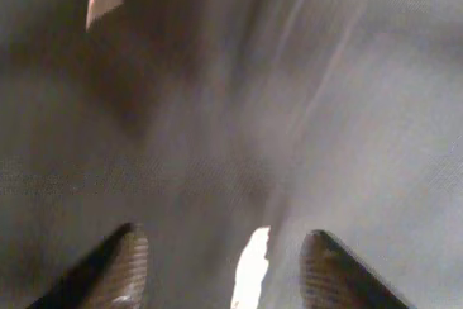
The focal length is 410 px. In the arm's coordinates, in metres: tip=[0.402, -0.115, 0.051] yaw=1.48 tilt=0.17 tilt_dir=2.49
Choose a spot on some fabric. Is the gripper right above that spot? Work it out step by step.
Fabric: at (349, 75)
Spot straight below the gripper: (209, 144)
Gap right in the picture ≈ 0.051 m
Gap up in the picture ≈ 0.026 m
Picture right, in the arm's axes = (cos(yaw), sin(yaw)) = (cos(1.48), sin(1.48)) = (0.091, 0.996)
Picture up, in the arm's axes = (-sin(yaw), cos(yaw)) = (-0.996, 0.091)
Move = gap right · picture right + gap up · picture up = 0.051 · (0.091, 0.996) + 0.026 · (-0.996, 0.091) = (-0.021, 0.053) m
Target = tip + move = (0.402, -0.115) + (-0.021, 0.053) = (0.381, -0.062) m
Distance to move = √((-0.021)² + 0.053²) = 0.057 m
Lined up (within 0.02 m)? 0.057 ≥ 0.02, so no
